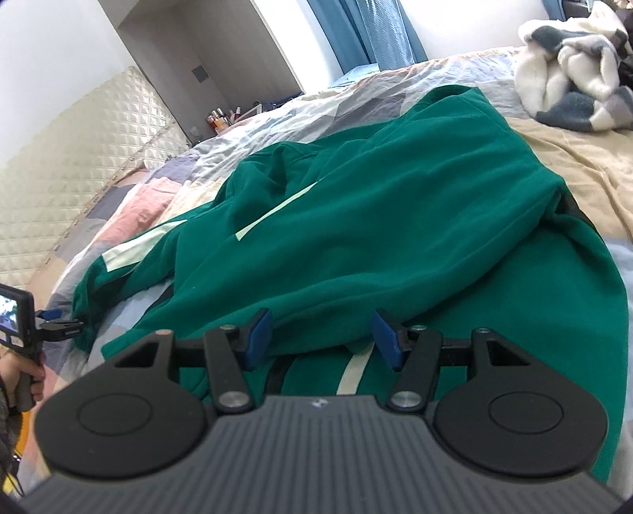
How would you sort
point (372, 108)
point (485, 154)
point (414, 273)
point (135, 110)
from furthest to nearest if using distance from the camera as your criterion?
point (135, 110) → point (372, 108) → point (485, 154) → point (414, 273)

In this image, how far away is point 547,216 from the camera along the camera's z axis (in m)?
0.174

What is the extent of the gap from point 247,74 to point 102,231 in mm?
1101

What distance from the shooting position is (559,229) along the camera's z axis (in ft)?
0.556

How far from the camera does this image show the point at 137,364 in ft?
0.218

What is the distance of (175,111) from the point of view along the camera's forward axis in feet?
3.710

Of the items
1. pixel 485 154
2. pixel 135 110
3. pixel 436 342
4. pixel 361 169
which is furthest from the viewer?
pixel 135 110

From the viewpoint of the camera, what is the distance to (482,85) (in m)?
0.415

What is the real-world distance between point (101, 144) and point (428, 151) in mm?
1108

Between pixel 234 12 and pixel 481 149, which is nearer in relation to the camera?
pixel 481 149

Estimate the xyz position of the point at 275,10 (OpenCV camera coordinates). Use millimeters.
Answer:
(-230, -1217, 1147)

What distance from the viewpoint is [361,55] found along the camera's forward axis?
177.0 cm

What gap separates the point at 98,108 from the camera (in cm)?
80.1

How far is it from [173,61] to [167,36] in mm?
164

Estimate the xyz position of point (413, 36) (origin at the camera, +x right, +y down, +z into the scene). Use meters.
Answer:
(0.660, -1.467, 1.597)

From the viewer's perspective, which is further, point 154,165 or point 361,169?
point 154,165

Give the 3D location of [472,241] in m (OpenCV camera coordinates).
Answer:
(0.103, -0.002, 0.178)

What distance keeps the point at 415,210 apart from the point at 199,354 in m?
0.202

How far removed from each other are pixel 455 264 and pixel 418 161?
0.134 m

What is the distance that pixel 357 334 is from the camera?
185 mm

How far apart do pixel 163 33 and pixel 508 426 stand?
66.69 inches

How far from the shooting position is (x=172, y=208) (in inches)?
25.65

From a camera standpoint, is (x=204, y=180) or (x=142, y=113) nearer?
(x=204, y=180)
